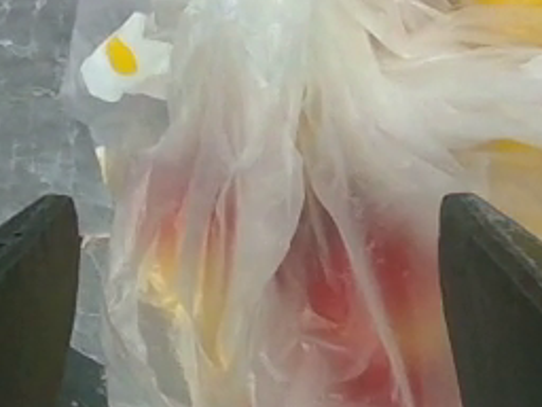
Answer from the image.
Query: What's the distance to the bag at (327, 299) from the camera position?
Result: 7 inches from the camera.
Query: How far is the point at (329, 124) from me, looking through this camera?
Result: The depth is 7 inches.
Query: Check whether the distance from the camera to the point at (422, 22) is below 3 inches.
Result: No.
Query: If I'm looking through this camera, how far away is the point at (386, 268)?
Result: Somewhere near 7 inches.
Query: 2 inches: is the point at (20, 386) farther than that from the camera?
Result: Yes.
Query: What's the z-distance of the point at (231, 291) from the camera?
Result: Close to 7 inches.
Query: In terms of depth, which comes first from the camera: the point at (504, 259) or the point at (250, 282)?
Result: The point at (504, 259) is nearer.
